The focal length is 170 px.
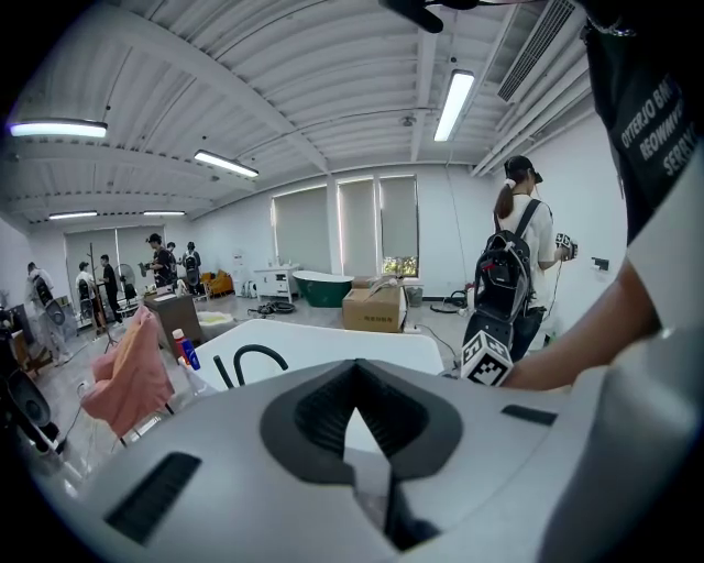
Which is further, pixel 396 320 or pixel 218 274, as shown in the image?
pixel 218 274

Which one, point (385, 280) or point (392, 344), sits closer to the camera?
point (392, 344)

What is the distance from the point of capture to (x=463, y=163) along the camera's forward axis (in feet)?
7.82

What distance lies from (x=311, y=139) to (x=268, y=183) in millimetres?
1875

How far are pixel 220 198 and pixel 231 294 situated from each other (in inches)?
116.98

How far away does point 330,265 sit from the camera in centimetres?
380.4

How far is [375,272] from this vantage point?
3642 mm

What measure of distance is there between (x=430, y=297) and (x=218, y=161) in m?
4.49

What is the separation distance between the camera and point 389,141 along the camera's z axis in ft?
7.52

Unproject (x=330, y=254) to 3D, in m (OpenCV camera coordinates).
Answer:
(-0.496, -0.582, 3.680)

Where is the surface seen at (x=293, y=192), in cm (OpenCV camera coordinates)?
(-147.0, -216.8, 369.7)

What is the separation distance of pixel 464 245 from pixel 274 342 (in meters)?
3.55

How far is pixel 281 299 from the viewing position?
3844 millimetres

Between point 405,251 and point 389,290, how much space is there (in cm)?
168.0

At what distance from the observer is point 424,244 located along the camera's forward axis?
318.2 centimetres

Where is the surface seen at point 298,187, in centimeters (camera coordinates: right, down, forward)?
(-130.0, -224.5, 359.0)

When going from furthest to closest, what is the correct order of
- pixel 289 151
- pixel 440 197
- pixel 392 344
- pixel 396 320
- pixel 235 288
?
1. pixel 235 288
2. pixel 440 197
3. pixel 289 151
4. pixel 396 320
5. pixel 392 344

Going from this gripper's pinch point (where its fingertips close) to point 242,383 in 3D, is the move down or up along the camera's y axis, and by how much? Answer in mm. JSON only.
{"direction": "down", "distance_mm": 356}

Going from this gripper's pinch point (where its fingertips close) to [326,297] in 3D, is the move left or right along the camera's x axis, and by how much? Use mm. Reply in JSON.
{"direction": "left", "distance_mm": 509}

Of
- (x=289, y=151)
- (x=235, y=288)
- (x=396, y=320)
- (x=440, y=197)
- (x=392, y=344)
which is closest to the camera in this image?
(x=392, y=344)

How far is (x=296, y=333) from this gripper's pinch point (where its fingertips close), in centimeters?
127.6

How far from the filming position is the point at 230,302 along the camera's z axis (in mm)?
3663

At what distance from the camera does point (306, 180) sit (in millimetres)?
3507

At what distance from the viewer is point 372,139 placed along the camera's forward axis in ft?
7.37

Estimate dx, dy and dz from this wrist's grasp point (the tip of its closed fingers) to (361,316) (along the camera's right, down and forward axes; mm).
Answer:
(107, 417, 2023)

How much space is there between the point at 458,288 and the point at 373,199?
2589 mm

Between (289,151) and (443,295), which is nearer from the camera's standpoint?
(289,151)
